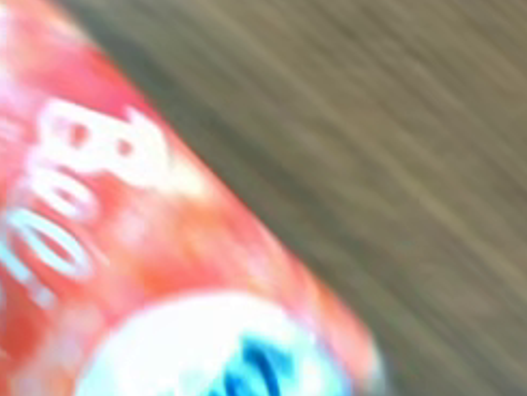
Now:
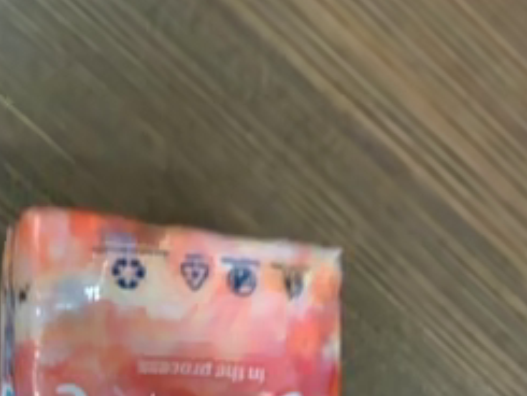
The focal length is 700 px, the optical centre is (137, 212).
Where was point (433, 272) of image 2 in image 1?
hidden
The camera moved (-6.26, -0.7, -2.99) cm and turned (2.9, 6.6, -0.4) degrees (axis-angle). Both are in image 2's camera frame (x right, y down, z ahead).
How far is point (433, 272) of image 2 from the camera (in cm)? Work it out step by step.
Match in image 1: hidden, so can't triangulate
Depth by eye ~ 14.3 cm
